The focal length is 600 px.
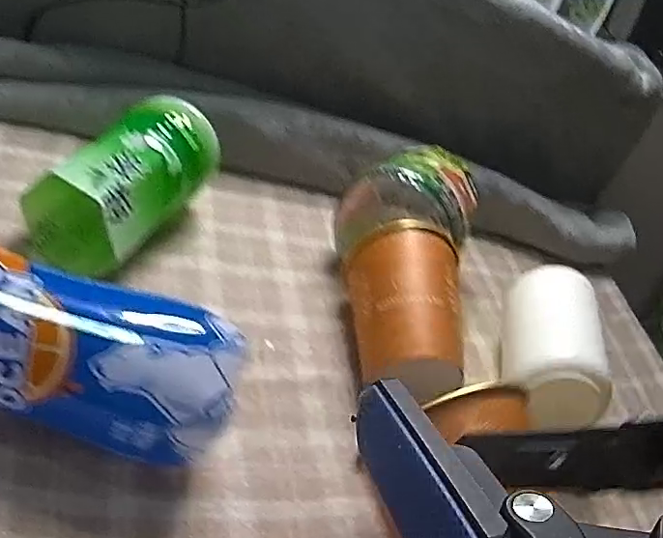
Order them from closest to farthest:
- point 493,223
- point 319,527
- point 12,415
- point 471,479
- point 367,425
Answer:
1. point 471,479
2. point 367,425
3. point 12,415
4. point 319,527
5. point 493,223

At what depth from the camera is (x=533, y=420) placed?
1.107 feet

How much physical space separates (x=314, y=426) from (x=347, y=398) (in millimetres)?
32

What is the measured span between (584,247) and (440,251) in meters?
0.304

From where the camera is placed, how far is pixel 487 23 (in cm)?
45.8

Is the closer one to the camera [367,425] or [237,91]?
[367,425]

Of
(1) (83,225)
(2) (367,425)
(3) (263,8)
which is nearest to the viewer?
(2) (367,425)

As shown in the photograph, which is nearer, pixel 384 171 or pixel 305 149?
pixel 384 171

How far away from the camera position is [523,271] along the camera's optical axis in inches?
20.65

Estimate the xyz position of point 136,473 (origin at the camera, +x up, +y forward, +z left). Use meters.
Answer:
(-0.085, 0.223, 0.075)

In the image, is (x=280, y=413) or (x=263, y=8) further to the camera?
(x=263, y=8)

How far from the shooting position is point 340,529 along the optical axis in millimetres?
250

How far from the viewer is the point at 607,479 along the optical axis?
0.495 feet

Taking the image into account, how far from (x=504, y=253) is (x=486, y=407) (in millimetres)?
340

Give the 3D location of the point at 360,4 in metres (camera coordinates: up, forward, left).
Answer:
(0.195, 0.419, -0.031)

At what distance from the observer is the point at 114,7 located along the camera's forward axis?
367 mm

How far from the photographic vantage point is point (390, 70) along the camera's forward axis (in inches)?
18.23

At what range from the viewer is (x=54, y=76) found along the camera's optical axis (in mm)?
359

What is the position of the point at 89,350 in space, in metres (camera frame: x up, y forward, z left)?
(-0.029, 0.190, 0.081)

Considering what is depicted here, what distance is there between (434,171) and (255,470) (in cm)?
21.7

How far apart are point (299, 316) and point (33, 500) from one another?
188 millimetres

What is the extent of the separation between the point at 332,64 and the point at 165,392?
1.068 ft

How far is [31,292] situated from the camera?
189mm
